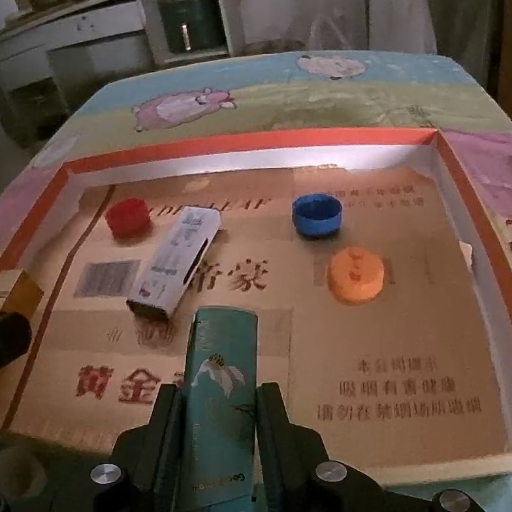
- To get to the teal box at column 216, row 476, does the orange cap at column 354, row 272 need to travel up or down in the frame? Answer in JSON.
- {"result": "down"}
- Moving the orange cap at column 354, row 272 so it sits at the teal box at column 216, row 476: farther from the camera, or closer to the camera? Answer in JSON.
- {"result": "closer"}
- From the camera's view, to reach the blue cap at column 314, row 213, which way must the teal box at column 216, row 476 travel horizontally? Answer in JSON.
- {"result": "right"}
- Against the orange cap at column 354, row 272, is the teal box at column 216, row 476 positioned right or left in this shot? Answer in JSON.
- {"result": "left"}
- For reaching the blue cap at column 314, row 213, does the teal box at column 216, row 476 go up or down in the picture? Answer in JSON.
- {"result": "up"}
- Against the teal box at column 216, row 476 as a reference, what is the depth of the blue cap at column 314, row 213 relative to the camera? Answer farther or closer. Answer in JSON.
- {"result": "farther"}
- Hey, can you tell me if the blue cap at column 314, row 213 is narrower than 1 centimeter? Answer in JSON.
- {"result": false}
